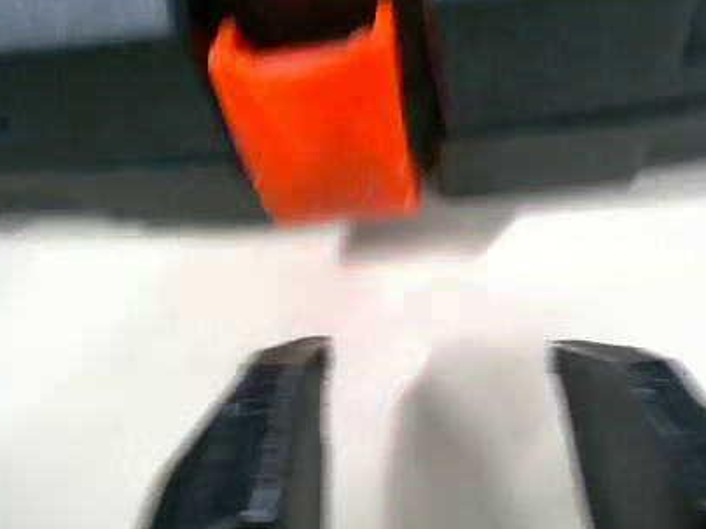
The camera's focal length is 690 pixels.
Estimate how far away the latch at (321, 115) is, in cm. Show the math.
Physical size ≈ 2.7 cm
Edges: (227, 128), (403, 104)
Apparent size = √((403 - 227)² + (128 - 104)²) = 178 px
Distance = focal length × physical size / apparent size = 690 × 2.7 / 178 = 10.5 cm
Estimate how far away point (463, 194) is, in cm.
13.5
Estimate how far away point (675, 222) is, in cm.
12.9
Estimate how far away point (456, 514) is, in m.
0.114
